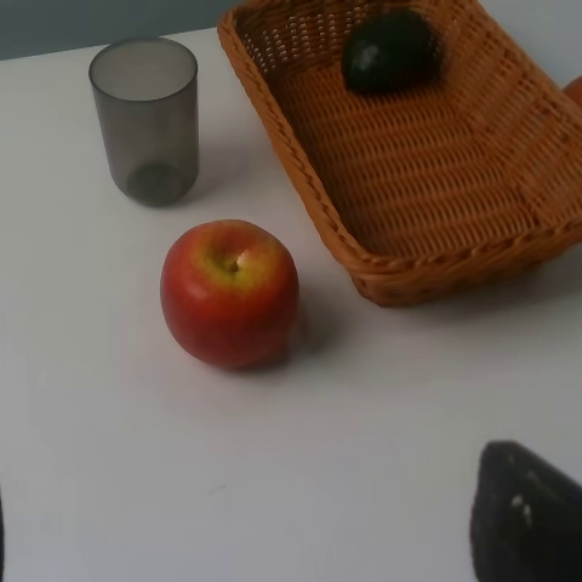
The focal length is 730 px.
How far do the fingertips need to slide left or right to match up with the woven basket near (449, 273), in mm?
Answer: right 123 millimeters
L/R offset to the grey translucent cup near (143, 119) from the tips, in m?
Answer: left 0.043 meters
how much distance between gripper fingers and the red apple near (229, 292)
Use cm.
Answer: ~25.4 centimeters
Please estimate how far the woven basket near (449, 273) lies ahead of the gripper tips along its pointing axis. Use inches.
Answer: ~10.3 inches
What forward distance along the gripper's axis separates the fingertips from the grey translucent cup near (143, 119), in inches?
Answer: ~13.7 inches
